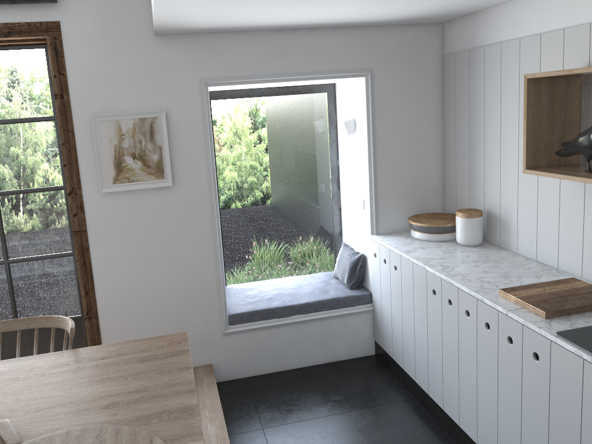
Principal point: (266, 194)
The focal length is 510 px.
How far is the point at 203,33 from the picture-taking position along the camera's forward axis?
123 inches

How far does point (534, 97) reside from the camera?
91.3 inches

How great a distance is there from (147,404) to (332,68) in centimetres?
238

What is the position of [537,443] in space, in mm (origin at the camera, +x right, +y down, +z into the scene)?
(1097, 1006, 2064)

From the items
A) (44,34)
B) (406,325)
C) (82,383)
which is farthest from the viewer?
(406,325)

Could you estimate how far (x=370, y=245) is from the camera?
3.56 metres

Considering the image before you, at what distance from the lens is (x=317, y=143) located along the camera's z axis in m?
4.00

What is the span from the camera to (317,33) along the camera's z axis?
10.7 ft

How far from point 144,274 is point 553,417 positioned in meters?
2.31

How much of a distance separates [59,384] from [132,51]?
1965 mm

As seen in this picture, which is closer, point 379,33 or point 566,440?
point 566,440

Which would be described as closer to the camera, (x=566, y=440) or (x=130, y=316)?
(x=566, y=440)

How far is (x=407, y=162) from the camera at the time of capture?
11.6 feet

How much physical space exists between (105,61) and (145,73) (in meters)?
0.24

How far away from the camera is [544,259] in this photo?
107 inches

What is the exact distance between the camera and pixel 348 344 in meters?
3.65

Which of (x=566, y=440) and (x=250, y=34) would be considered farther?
(x=250, y=34)

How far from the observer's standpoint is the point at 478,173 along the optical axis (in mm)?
3201

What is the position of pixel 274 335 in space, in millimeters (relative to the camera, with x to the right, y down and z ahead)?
(57, 965, 3512)

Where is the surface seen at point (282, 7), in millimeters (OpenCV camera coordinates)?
(78, -916, 2498)

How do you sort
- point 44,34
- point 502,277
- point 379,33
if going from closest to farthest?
point 502,277
point 44,34
point 379,33

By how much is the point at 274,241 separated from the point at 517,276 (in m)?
1.90

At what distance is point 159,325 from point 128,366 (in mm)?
1430
